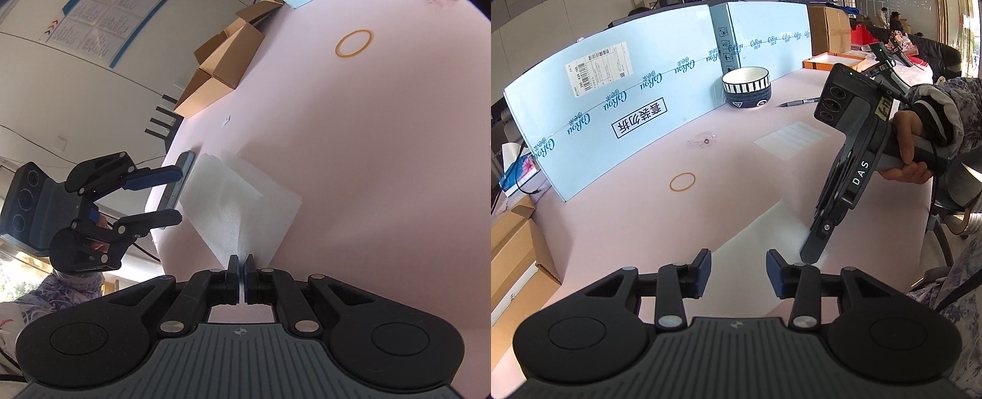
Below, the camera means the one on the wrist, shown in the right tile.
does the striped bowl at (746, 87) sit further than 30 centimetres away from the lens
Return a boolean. True
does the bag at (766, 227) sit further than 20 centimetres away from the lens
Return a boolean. True
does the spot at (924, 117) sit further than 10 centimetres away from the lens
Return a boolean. True
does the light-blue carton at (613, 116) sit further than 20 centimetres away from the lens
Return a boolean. True
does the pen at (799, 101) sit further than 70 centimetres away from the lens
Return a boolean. False
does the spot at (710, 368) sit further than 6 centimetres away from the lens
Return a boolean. False
